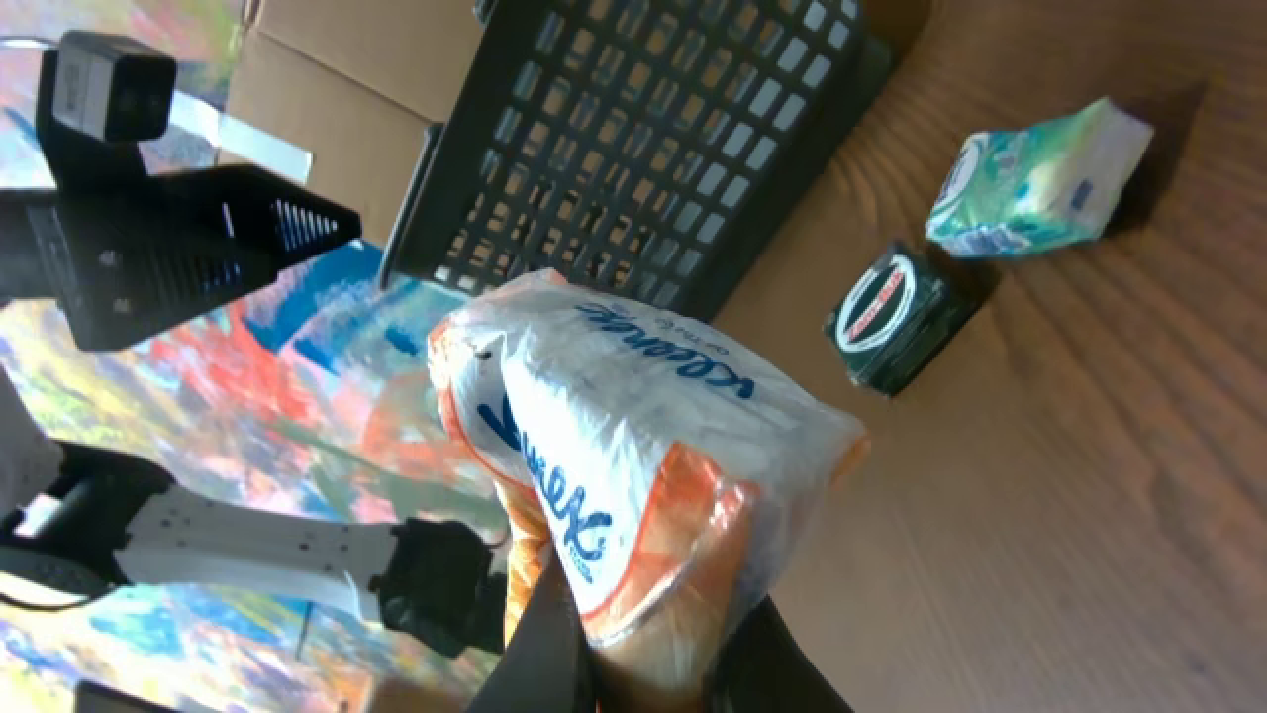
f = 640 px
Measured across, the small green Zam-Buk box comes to 61 mm.
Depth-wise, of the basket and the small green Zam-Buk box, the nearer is the small green Zam-Buk box.
